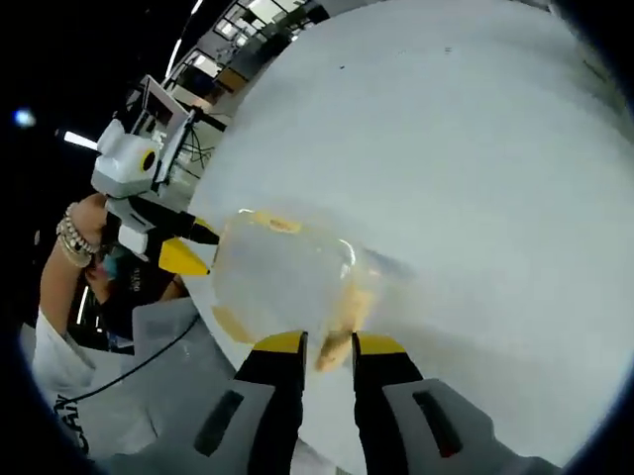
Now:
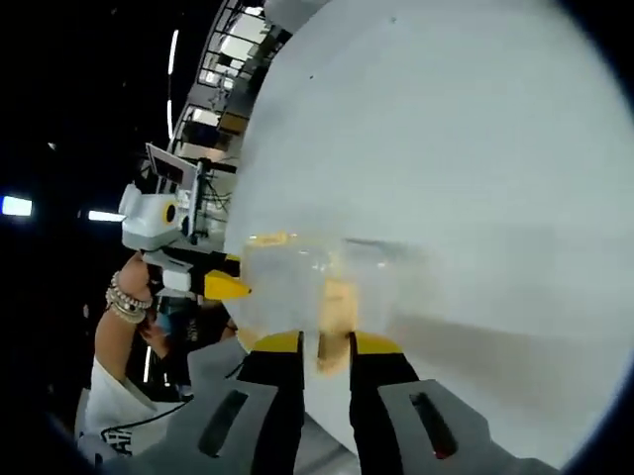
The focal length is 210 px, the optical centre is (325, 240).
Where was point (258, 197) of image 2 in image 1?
[242, 165]
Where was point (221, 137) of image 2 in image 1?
[214, 89]
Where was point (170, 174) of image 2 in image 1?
[158, 113]
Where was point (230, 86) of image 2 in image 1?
[242, 43]
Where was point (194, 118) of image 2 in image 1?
[196, 63]
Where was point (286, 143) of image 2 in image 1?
[291, 122]
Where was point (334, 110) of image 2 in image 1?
[354, 110]
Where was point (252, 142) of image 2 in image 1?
[250, 107]
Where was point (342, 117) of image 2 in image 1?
[361, 120]
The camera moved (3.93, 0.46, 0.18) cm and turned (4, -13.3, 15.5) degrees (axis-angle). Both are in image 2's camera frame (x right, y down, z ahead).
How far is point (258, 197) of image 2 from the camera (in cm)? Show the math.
Same point in image 1: (242, 165)
Lens distortion: too large to triangulate
Estimated depth ≈ 45.2 cm
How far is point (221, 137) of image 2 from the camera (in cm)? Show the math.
Same point in image 1: (214, 89)
Lens distortion: too large to triangulate
Estimated depth ≈ 438.4 cm
